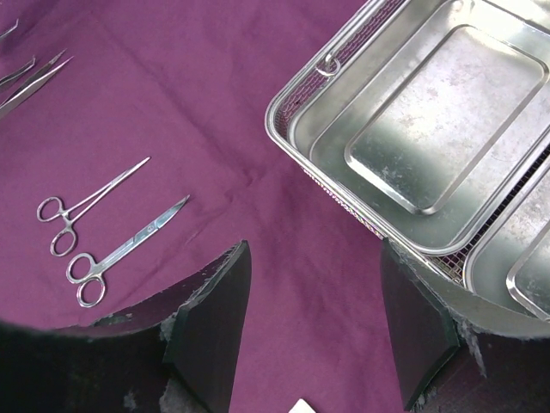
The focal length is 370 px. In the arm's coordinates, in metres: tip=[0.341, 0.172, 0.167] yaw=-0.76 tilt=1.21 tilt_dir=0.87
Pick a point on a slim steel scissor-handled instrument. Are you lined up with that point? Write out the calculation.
Slim steel scissor-handled instrument: pixel (64, 212)
Going straight down, the gripper lands at: (345, 289)
Error right in the picture ≈ -0.275 m
Error up in the picture ≈ 0.076 m
Picture right, in the arm's axes = (cos(yaw), sin(yaw)) = (cos(-0.76), sin(-0.76)) = (0.725, -0.689)
Picture up, in the arm's axes = (-sin(yaw), cos(yaw)) = (0.689, 0.725)
Move = error right × picture right + error up × picture up = -0.275 × (0.725, -0.689) + 0.076 × (0.689, 0.725) = (-0.147, 0.245) m
Goal = tip + move = (0.341, 0.172) + (-0.147, 0.245) = (0.194, 0.417) m
Length of the move = √((-0.147)² + 0.245²) = 0.286 m
Lined up (within 0.02 m)? 0.286 ≥ 0.02, so no
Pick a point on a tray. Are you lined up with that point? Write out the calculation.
Tray: pixel (541, 257)
Going straight down, the gripper lands at: (345, 289)
Error right in the picture ≈ 0.145 m
Error up in the picture ≈ 0.020 m
Picture right, in the arm's axes = (cos(yaw), sin(yaw)) = (cos(-0.76), sin(-0.76)) = (0.725, -0.689)
Picture up, in the arm's axes = (-sin(yaw), cos(yaw)) = (0.689, 0.725)
Move = error right × picture right + error up × picture up = 0.145 × (0.725, -0.689) + 0.020 × (0.689, 0.725) = (0.119, -0.085) m
Goal = tip + move = (0.341, 0.172) + (0.119, -0.085) = (0.460, 0.087) m
Length of the move = √(0.119² + (-0.085)²) = 0.146 m
Lined up (within 0.02 m)? 0.146 ≥ 0.02, so no
